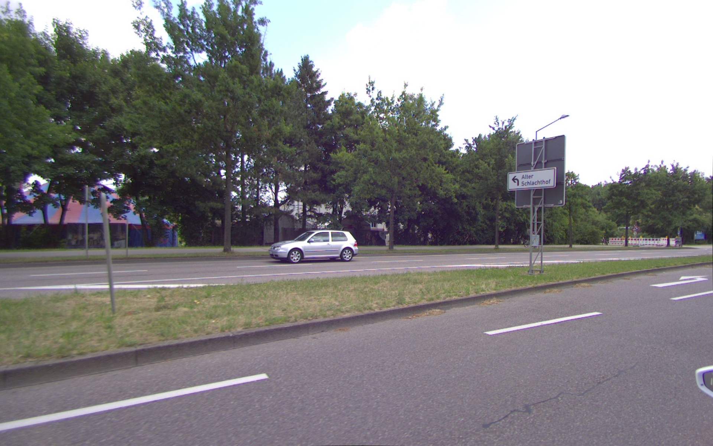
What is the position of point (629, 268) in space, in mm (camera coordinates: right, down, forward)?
(8993, 1357, 12157)

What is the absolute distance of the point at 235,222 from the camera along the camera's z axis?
96.7 feet

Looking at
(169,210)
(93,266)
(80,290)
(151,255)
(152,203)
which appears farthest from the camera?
(169,210)

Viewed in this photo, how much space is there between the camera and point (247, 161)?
28511 mm

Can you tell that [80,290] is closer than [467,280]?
Yes

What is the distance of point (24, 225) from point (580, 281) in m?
31.5

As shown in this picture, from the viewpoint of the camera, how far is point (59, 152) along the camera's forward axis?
20904 mm

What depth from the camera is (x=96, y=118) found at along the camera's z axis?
2335 cm

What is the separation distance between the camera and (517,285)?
820 cm

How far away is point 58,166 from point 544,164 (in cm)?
2514

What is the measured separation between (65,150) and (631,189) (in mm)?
47620

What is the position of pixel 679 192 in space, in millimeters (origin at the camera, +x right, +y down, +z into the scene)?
(36404, -3654, 41574)

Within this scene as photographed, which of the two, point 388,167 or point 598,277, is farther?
point 388,167

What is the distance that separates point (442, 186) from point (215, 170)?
1667 cm

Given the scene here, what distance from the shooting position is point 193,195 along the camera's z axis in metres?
26.6

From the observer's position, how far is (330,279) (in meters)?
8.10

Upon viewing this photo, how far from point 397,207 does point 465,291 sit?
25.2 meters

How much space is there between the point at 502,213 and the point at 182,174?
3102cm

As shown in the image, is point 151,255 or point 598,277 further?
point 151,255

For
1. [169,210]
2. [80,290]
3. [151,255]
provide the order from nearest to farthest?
[80,290]
[151,255]
[169,210]

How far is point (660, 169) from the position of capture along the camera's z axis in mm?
42024

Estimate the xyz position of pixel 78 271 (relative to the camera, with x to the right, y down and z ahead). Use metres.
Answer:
(-7.91, 1.24, 10.32)

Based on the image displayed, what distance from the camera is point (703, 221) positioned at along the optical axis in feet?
225
